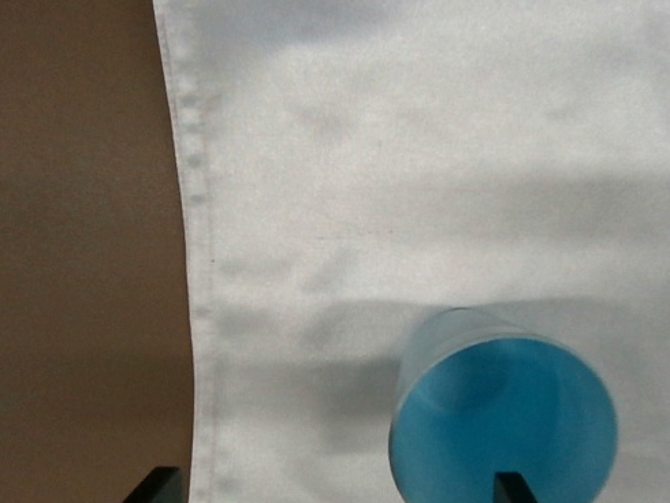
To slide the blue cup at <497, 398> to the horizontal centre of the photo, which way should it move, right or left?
left
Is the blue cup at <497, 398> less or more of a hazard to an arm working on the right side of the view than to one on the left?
more
